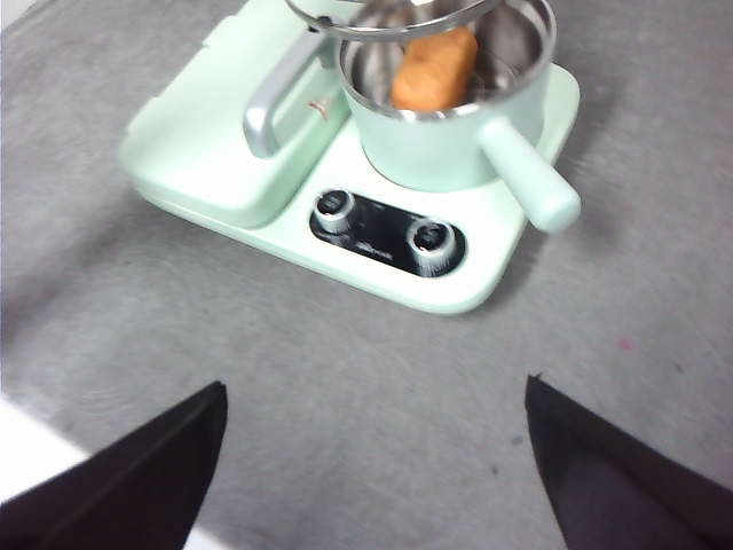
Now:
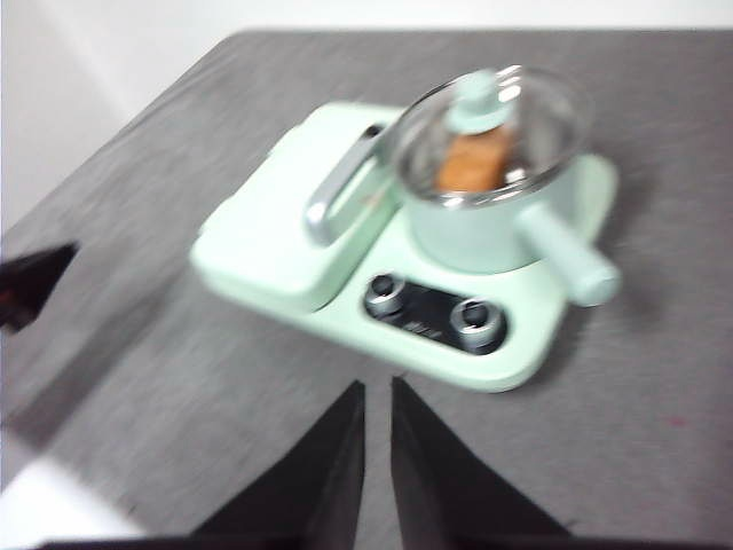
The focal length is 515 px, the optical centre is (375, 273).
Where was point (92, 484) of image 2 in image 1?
[23, 401]
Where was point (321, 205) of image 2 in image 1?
[263, 109]
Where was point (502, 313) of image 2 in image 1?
[458, 235]
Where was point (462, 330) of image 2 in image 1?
[416, 252]
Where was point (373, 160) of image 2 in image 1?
[321, 59]
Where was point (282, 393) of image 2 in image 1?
[226, 312]
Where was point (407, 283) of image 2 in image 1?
[357, 201]
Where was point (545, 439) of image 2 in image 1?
[492, 359]
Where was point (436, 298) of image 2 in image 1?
[389, 218]
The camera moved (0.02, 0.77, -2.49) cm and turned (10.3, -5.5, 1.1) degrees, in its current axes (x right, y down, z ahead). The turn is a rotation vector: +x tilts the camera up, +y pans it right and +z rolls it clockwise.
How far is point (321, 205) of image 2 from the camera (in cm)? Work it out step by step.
In image 1: (263, 109)
Lens distortion: small
With the camera's turn undone = (263, 109) rotated by (-10.3, 5.5, -1.1) degrees = (315, 210)
Parallax in x = 315 − 321 = -6 px, too small to triangulate
Estimated depth ≈ 44.7 cm
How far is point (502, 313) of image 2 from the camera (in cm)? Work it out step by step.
In image 1: (458, 235)
Lens distortion: small
With the camera's turn undone = (458, 235) rotated by (-10.3, 5.5, -1.1) degrees = (510, 326)
Parallax in y = 326 − 313 = 13 px
Pixels from centre = 326 − 273 = 53 px
Depth = (focal length × move down − pixels from centre × move ahead) / parallax = (515 × 0.77 − 53 × (-2.49)) / 13 = (396.55 − (-131.97)) / 13 = 528.52 / 13 = 40.7 cm
